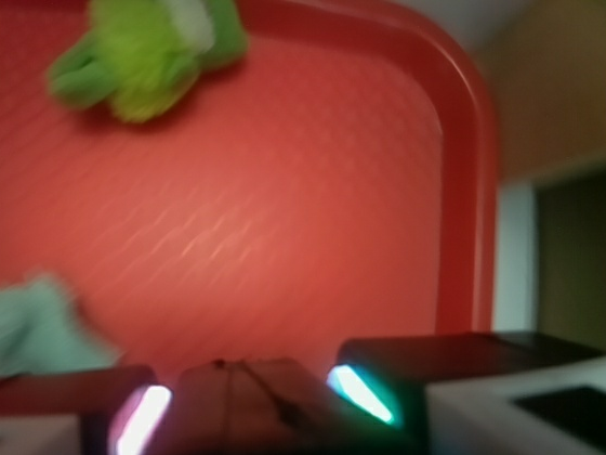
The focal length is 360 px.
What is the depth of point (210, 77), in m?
0.150
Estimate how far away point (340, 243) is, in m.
0.154
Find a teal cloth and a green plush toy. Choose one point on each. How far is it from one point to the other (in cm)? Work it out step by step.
Teal cloth: pixel (23, 329), depth ≈ 12.1 cm
Green plush toy: pixel (145, 51), depth ≈ 11.5 cm
Difference across the image ≈ 10.4 cm
Depth difference = 12.1 - 11.5 = 0.6 cm
Total distance = sqrt(difference across the image^2 + depth difference^2) = sqrt(10.4^2 + 0.6^2) = 10.4 cm
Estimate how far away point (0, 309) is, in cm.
12.2
